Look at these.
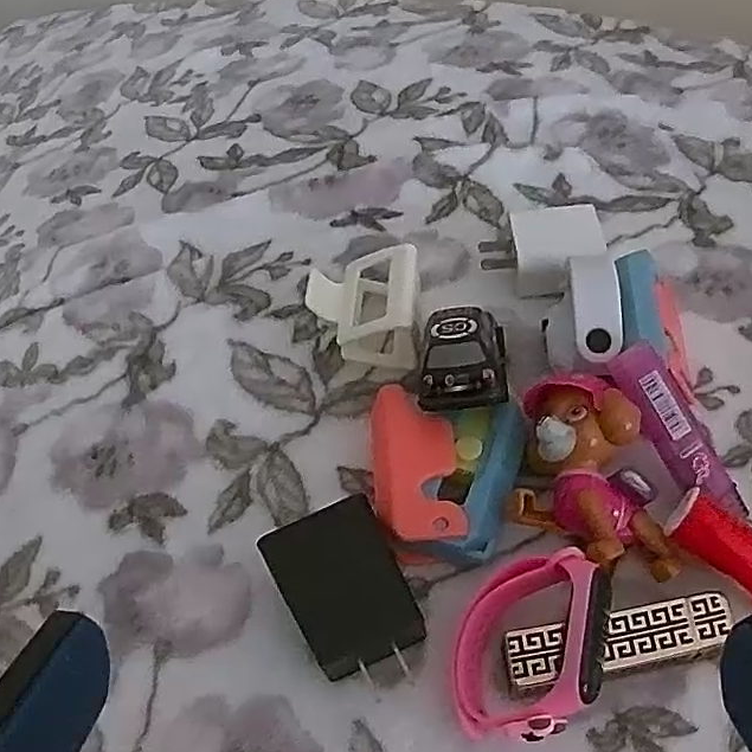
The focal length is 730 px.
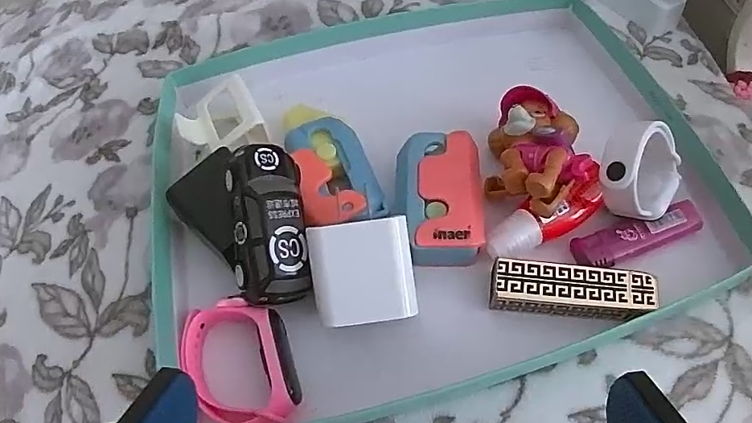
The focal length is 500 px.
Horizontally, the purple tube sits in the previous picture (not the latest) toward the right.
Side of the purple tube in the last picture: right.
